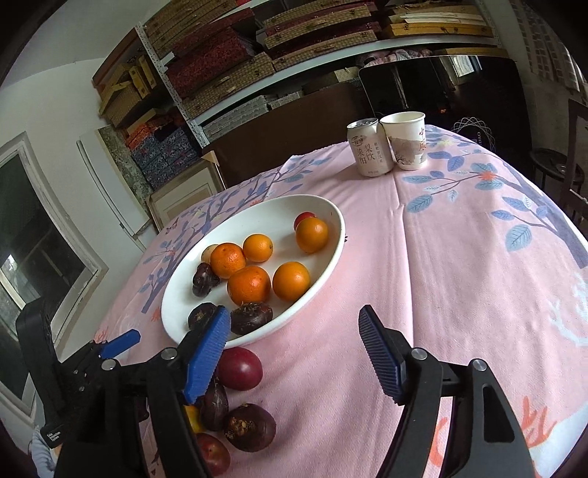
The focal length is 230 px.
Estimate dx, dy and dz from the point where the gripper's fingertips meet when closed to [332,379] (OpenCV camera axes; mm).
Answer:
(26, 60, 20)

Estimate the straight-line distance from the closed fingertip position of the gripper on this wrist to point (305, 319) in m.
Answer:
0.079

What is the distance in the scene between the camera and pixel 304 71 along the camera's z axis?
842mm

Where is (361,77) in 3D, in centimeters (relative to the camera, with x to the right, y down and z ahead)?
(28.6, -75.3, 73.7)

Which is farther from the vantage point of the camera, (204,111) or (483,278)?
(204,111)

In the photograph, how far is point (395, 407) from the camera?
0.364 feet

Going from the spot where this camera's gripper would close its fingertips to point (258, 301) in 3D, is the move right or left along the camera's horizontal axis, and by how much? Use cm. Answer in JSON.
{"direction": "left", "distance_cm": 3.6}

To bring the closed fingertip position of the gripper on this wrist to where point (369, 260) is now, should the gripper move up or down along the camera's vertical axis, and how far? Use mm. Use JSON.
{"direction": "up", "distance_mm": 27}

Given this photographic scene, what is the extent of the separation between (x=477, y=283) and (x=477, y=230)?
6.3 centimetres

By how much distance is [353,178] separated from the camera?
36.8cm

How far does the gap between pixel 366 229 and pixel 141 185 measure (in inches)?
66.00

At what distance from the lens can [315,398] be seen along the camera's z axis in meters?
0.142

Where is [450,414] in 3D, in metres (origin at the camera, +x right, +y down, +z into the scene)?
(0.097, 0.103, 0.088)

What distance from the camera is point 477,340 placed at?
0.366ft

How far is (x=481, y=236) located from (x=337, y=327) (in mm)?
164

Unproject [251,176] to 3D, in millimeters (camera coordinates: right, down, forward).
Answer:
(-240, -408, 1180)

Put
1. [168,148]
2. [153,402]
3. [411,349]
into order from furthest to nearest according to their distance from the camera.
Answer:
[168,148] → [411,349] → [153,402]

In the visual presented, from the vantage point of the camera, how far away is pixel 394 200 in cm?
27.2

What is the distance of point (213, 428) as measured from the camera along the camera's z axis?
12.8 cm

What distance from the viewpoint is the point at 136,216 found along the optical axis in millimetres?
1278

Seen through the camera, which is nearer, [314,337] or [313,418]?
[313,418]

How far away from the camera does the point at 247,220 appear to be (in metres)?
0.363

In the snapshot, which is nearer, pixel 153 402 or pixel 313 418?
pixel 153 402

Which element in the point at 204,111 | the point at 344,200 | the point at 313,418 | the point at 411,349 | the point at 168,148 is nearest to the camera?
the point at 411,349

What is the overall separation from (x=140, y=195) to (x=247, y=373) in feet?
5.433

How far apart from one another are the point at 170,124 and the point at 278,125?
0.874 metres

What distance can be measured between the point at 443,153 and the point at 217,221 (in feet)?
1.546
